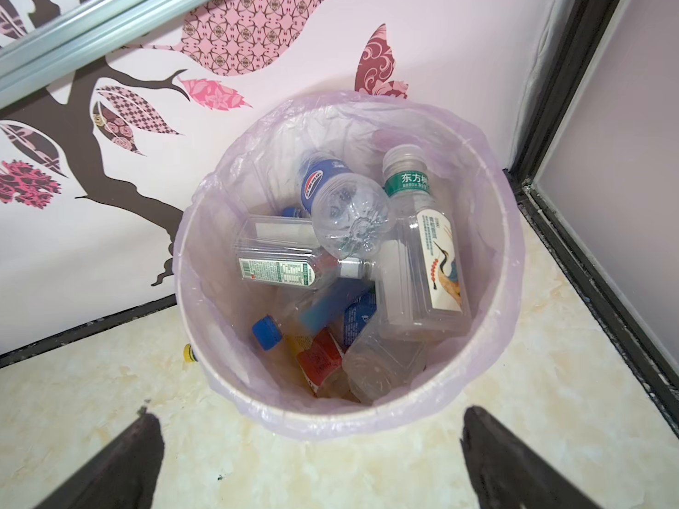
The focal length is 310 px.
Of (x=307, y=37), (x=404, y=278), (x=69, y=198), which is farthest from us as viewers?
(x=69, y=198)

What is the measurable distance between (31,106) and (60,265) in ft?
0.98

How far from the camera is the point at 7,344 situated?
62.3 cm

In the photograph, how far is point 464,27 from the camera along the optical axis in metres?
0.39

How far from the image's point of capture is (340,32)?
34.8cm

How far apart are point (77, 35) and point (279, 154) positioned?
0.20 meters

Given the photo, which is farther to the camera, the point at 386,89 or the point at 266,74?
the point at 386,89

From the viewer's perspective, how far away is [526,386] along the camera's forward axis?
0.43 m

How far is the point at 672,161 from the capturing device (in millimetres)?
368

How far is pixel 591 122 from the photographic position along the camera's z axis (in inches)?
17.67

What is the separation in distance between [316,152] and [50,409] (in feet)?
2.27

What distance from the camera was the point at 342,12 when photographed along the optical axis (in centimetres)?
33.0

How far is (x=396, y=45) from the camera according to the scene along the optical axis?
0.38 meters

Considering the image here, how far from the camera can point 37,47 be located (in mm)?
246

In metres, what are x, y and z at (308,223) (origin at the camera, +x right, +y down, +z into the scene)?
(-0.033, -0.031, 0.318)

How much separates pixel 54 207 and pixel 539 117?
28.43 inches

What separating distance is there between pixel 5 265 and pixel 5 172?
0.692ft

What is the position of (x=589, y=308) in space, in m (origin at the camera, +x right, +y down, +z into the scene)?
(0.346, 0.070, 0.468)

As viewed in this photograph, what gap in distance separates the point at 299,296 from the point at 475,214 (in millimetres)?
184

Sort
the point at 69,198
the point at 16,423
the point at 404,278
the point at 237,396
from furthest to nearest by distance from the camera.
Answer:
the point at 16,423, the point at 69,198, the point at 404,278, the point at 237,396

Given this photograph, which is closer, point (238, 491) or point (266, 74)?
point (266, 74)

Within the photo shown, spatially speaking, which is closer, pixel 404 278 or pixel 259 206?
pixel 404 278

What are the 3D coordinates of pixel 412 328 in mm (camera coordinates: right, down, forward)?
(55, 52, 244)
